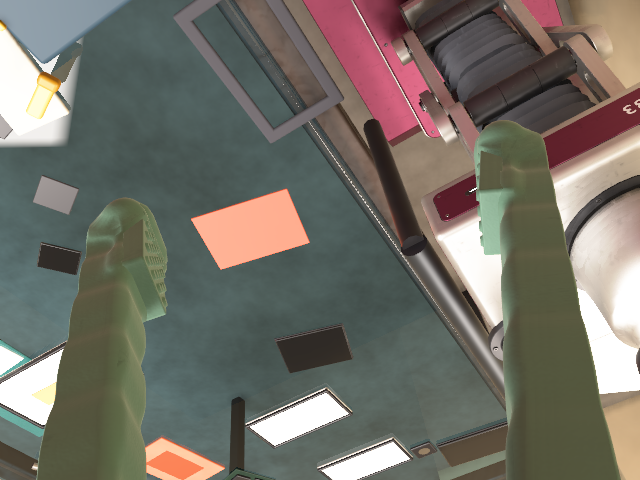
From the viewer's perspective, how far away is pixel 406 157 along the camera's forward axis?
1.85 meters

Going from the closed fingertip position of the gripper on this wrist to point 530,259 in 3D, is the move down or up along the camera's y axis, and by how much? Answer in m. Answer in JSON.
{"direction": "down", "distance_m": 0.017}

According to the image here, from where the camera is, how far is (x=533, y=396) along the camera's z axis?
2.99 inches

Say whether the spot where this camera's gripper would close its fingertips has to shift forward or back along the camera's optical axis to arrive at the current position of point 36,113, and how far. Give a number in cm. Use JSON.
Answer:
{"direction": "forward", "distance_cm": 60.0}

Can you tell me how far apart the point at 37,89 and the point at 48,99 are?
0.02 m

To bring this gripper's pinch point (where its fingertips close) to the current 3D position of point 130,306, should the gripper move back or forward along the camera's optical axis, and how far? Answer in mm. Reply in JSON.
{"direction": "back", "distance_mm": 47}

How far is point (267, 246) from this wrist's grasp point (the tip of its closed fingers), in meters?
0.88

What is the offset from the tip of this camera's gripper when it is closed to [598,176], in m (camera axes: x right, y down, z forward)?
(0.277, -0.049, 0.382)

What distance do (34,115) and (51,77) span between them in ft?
0.21

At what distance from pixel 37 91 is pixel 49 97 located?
0.02 meters

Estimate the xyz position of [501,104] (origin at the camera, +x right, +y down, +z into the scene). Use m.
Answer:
(0.264, -0.197, 0.817)

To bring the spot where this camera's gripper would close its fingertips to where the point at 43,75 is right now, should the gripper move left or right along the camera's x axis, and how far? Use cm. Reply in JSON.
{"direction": "left", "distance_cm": 36.3}

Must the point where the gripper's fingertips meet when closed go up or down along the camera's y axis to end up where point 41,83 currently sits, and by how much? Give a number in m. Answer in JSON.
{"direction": "up", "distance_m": 0.194}

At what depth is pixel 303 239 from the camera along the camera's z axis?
1.04m

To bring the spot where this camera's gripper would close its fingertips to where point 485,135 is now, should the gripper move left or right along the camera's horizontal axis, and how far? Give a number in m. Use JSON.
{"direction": "right", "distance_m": 0.047}

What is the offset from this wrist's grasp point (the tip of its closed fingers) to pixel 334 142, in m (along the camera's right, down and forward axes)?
(0.027, -0.153, 0.786)

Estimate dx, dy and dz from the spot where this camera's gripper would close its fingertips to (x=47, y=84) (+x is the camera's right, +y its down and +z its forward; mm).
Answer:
(-360, -193, 572)

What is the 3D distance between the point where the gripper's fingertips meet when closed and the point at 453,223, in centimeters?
43.7

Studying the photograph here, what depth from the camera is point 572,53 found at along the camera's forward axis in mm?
790

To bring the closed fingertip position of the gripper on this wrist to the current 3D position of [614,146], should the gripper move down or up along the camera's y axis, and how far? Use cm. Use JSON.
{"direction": "up", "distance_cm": 7.6}
